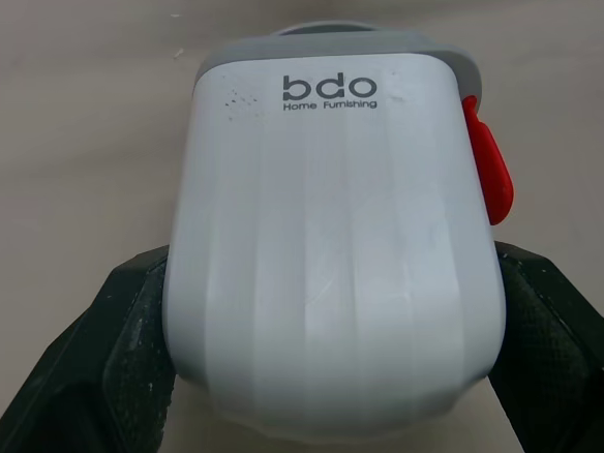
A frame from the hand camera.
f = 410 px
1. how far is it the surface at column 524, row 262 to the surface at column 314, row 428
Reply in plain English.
Around 4.8 cm.
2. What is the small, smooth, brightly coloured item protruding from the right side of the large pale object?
A red tab or latch
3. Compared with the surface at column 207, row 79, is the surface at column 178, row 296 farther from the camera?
Nope.
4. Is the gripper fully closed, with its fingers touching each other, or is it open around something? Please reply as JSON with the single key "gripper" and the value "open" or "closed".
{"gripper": "open"}
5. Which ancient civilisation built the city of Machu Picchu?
The Inca civilisation
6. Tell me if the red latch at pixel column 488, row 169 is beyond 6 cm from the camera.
Yep.
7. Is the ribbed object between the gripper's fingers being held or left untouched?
Held
